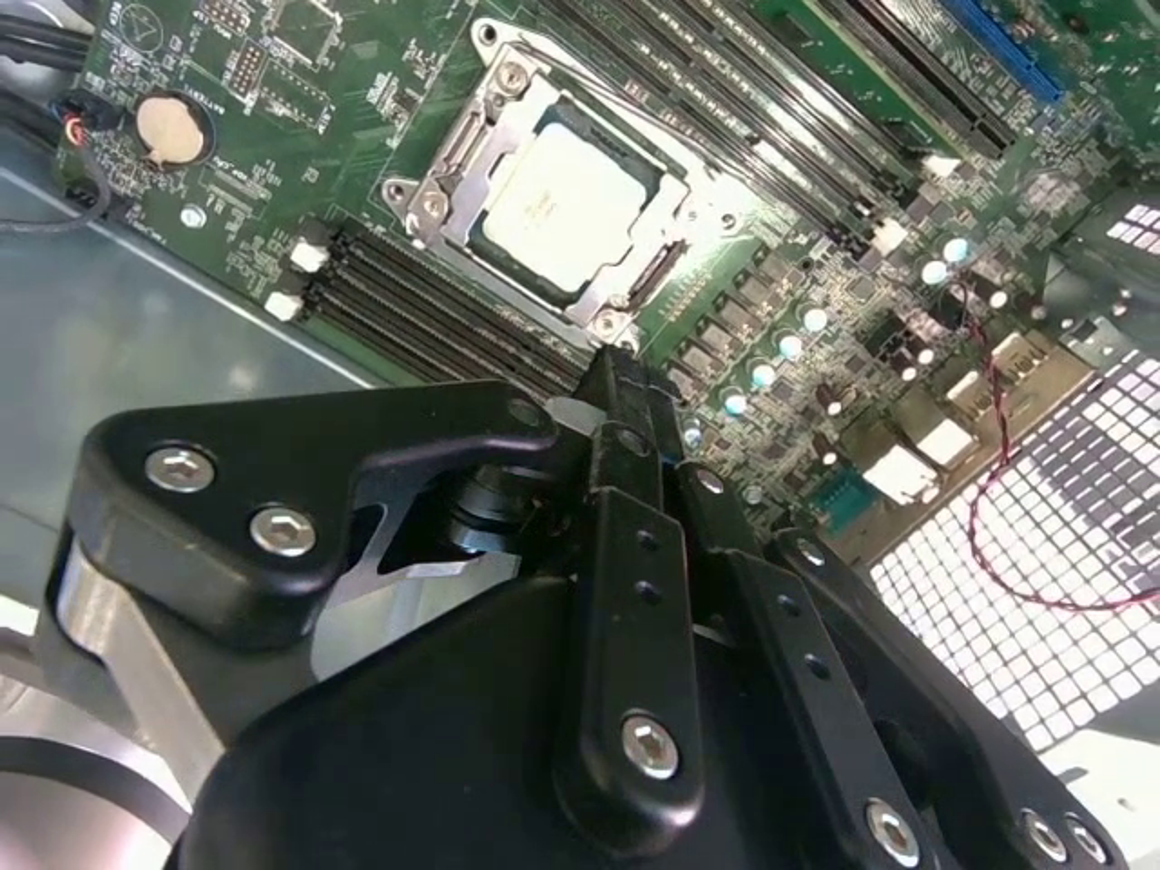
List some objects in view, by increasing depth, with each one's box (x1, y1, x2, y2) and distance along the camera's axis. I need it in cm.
- black cable: [0, 143, 112, 234], 21.7 cm
- green computer motherboard: [82, 0, 1160, 535], 23.3 cm
- thin red wire: [968, 319, 1160, 613], 23.7 cm

